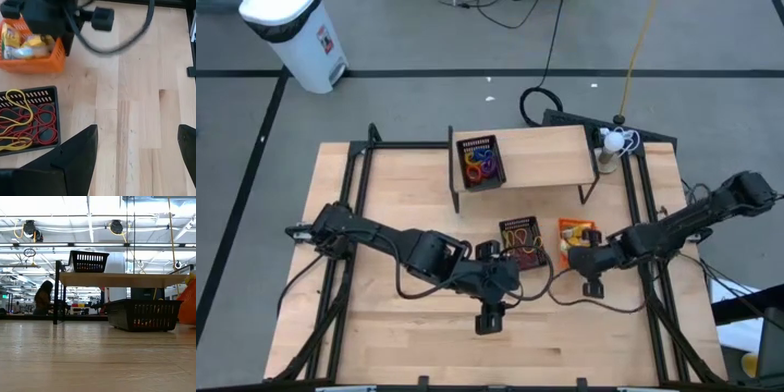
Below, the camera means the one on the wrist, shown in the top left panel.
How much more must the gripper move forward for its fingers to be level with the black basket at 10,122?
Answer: Roughly 21.1 cm
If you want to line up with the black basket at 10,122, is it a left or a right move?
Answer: Left
